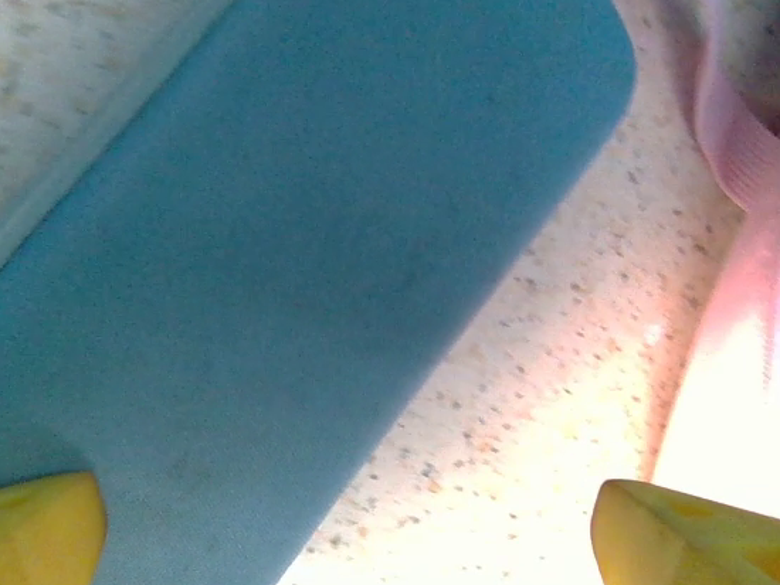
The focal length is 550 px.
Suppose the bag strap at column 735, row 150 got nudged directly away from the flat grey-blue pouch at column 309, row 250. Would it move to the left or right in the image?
Right.
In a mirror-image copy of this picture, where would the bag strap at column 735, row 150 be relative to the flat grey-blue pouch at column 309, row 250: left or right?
Left.
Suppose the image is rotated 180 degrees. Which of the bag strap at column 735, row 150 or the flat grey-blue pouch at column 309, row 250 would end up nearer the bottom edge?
The bag strap.
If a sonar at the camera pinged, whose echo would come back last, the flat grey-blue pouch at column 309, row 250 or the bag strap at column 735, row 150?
The bag strap.
